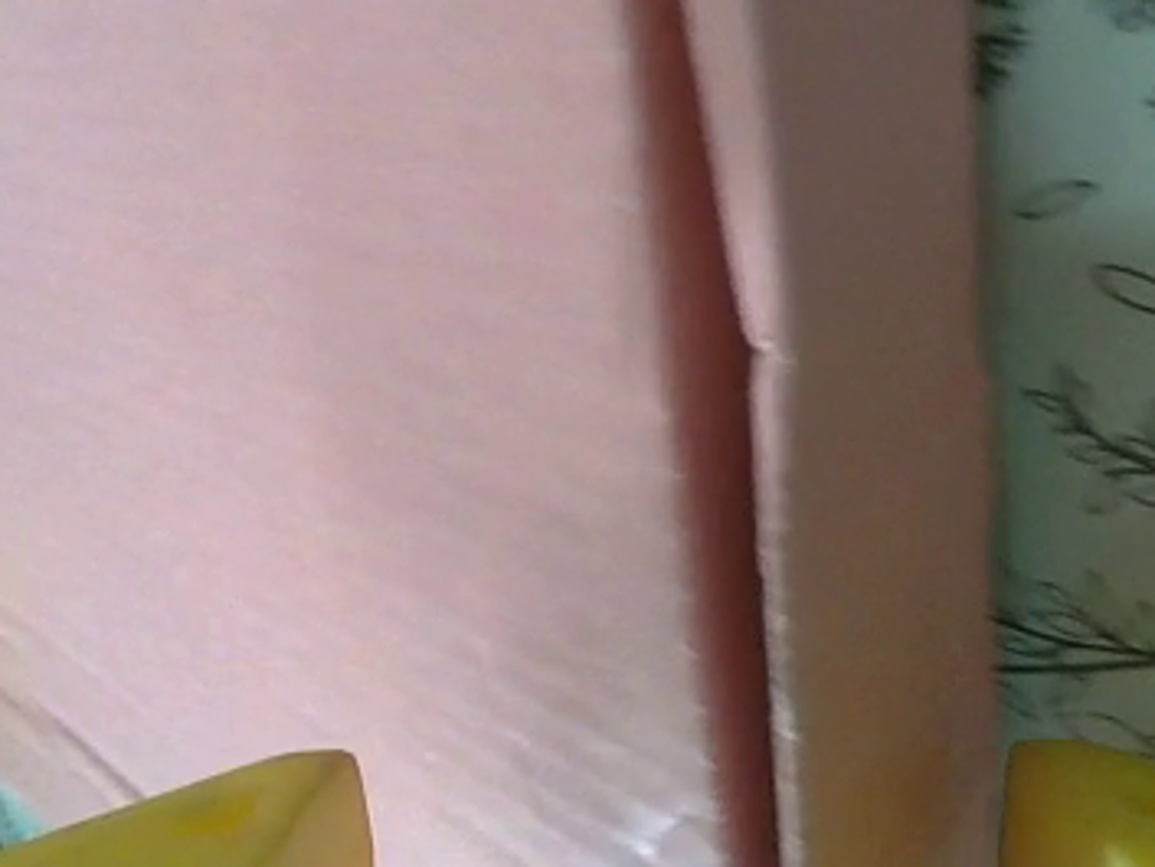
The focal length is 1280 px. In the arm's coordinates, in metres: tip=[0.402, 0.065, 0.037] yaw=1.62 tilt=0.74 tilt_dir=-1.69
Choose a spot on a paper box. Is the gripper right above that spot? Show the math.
Paper box: pixel (381, 125)
Where the gripper would land: (747, 758)
Offset right in the image ~ -0.039 m
Offset up in the image ~ 0.045 m
Image right, in the arm's axes = (cos(yaw), sin(yaw)) = (cos(1.62), sin(1.62)) = (-0.049, 0.999)
Image up, in the arm's axes = (-sin(yaw), cos(yaw)) = (-0.999, -0.049)
Move = offset right * image right + offset up * image up = -0.039 * (-0.049, 0.999) + 0.045 * (-0.999, -0.049) = (-0.043, -0.041) m
New position = tip + move = (0.402, 0.065) + (-0.043, -0.041) = (0.359, 0.024) m
Distance to move = sqrt((-0.043)**2 + (-0.041)**2) = 0.059 m
Lined up (within 0.02 m)? 0.059 >= 0.02, so no
